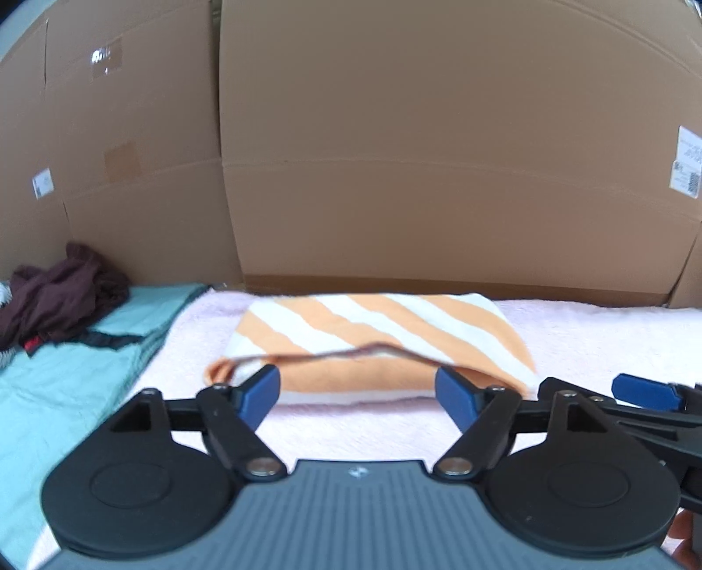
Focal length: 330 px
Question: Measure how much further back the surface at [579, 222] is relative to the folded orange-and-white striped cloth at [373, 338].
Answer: About 75 mm

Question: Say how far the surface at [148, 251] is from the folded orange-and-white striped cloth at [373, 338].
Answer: About 370 mm

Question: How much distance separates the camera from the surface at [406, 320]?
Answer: About 272 mm

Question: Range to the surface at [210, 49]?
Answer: About 261 mm

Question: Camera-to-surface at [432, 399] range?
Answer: About 256 mm

